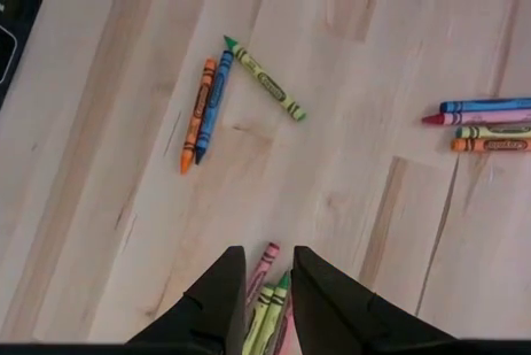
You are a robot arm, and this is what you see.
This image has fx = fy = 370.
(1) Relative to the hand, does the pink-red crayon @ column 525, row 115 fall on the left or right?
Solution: right
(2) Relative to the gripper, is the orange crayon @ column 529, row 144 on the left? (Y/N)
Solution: N
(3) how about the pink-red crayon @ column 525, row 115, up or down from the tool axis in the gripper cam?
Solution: up
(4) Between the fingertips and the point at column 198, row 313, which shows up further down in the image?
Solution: the point at column 198, row 313
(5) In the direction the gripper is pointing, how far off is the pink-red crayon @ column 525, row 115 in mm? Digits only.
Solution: 169
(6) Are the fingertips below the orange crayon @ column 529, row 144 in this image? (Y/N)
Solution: Y
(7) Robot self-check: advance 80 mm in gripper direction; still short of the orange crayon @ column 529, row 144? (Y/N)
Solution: Y
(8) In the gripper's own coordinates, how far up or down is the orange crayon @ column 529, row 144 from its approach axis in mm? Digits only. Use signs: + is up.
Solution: 5
